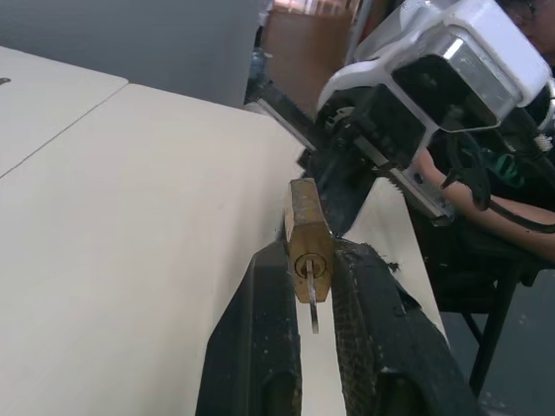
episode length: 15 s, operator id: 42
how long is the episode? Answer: 15 s
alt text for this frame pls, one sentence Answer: Black gripper fingers hold a small brass padlock with a key in it above a white table, with another gripper device in the background.
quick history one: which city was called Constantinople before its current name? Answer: Istanbul was formerly called Constantinople.
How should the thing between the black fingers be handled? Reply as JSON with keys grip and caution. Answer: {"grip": "hold the metal body firmly by its sides", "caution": "don't bend or knock the thin part sticking out"}
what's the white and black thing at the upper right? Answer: It looks like another gripper device, with a white housing and dark jaws.
Report the depth difference of point (475, 179) with respect to point (254, 320). In millimetres, please. Just the number. Answer: 161
